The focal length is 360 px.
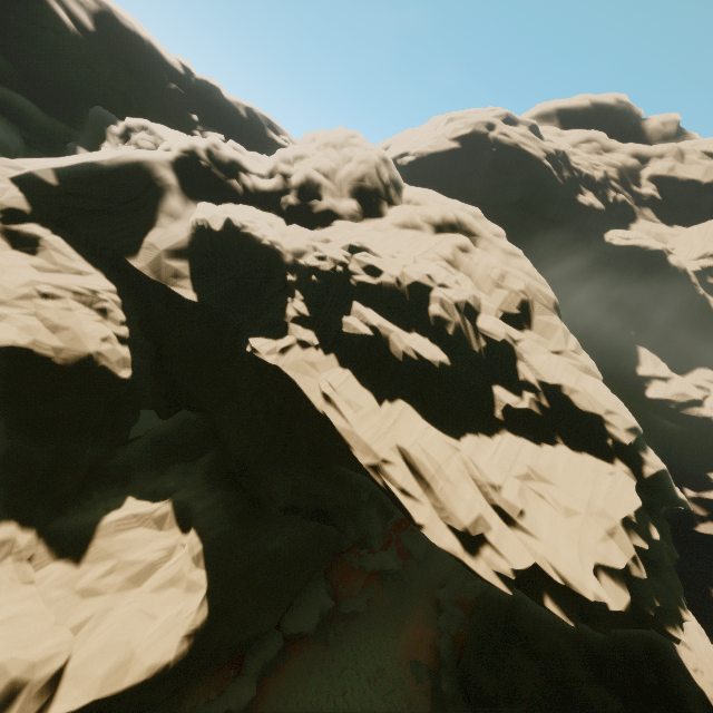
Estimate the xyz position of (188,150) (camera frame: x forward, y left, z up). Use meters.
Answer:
(23.94, 11.26, 13.80)

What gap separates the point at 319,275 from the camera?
1981cm

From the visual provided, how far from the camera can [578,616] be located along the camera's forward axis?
12.0m

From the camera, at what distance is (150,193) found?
71.1 ft

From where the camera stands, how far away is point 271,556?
59.8 feet

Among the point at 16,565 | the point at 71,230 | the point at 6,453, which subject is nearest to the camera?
the point at 16,565

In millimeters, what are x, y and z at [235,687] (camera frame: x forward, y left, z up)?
(16188, 5489, -15049)

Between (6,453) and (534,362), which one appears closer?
(6,453)

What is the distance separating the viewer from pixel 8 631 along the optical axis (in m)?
10.8

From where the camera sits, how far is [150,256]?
19641 mm

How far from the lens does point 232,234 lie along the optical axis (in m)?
20.2

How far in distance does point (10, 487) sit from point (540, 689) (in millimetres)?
27142

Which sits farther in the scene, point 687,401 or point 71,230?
point 687,401

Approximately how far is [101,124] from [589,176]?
72.8 metres

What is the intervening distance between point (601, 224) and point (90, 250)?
70926mm

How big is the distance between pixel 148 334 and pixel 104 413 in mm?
4986

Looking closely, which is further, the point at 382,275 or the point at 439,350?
the point at 382,275

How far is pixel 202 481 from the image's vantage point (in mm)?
17812

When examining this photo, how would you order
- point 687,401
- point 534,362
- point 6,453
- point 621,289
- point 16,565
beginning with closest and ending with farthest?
point 16,565
point 6,453
point 534,362
point 687,401
point 621,289

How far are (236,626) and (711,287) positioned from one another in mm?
72342

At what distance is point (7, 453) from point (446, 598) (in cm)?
2932

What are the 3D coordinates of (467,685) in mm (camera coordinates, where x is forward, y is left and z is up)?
(20656, -6423, -19075)

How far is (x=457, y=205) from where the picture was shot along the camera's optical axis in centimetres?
2481
